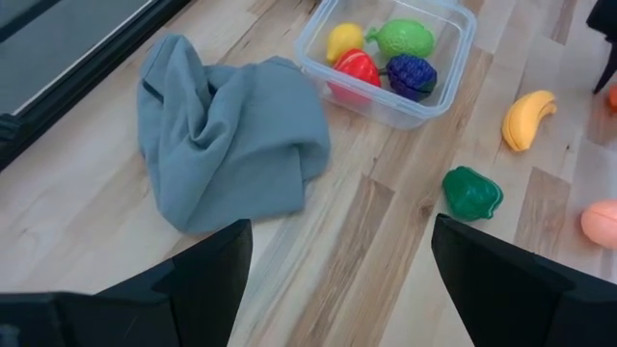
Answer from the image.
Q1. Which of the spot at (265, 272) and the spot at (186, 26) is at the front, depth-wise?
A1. the spot at (265, 272)

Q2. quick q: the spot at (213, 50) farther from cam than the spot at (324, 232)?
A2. yep

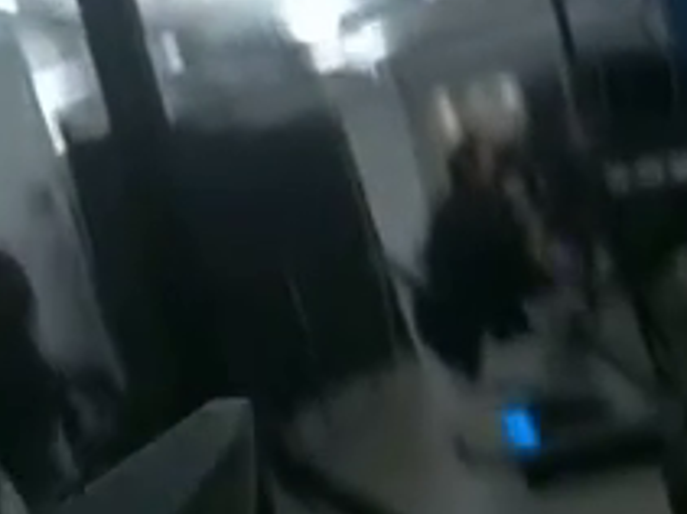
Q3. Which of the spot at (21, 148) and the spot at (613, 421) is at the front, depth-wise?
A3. the spot at (613, 421)

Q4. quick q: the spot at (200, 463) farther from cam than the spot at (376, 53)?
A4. nope

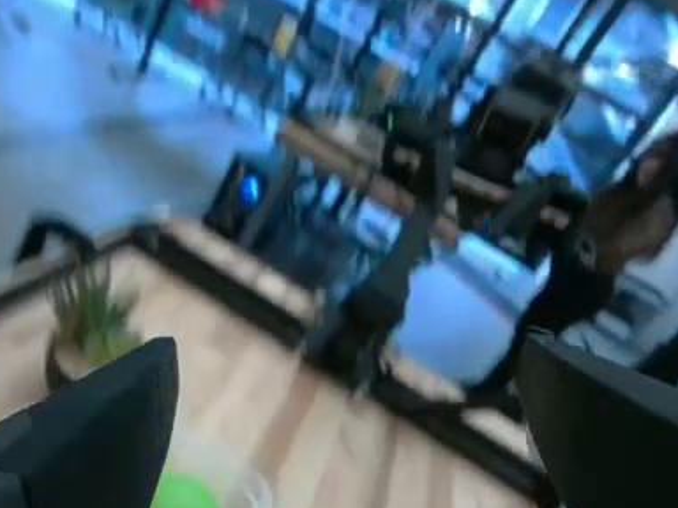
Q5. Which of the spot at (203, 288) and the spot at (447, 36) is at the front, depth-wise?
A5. the spot at (203, 288)

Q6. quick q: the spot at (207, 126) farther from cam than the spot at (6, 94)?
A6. yep

